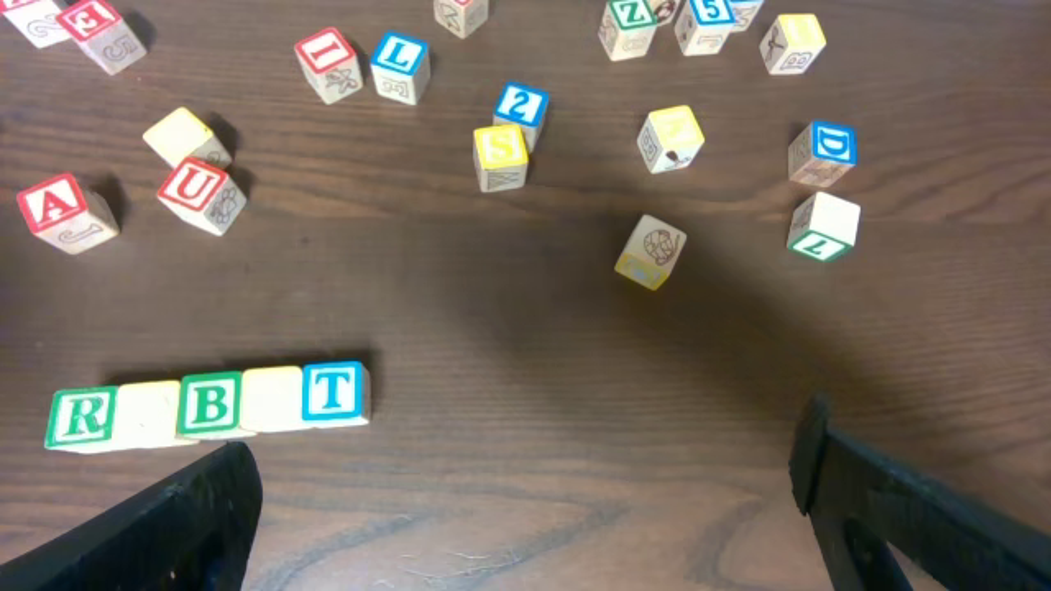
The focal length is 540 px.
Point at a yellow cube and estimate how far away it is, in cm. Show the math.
Position in the image: (181, 138)
Edges: (170, 165), (207, 128)
Span in pixels = sqrt((207 - 170)^2 + (165 - 128)^2) = 52 px
Actual span ≈ 3.1 cm
Depth = focal length * actual span / span in pixels = 540 * 3.1 / 52 = 32.2 cm
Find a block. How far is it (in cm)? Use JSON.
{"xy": [71, 222], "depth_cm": 29.4}
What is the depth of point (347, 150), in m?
0.357
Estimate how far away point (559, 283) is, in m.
0.339
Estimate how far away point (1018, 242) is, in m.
0.384
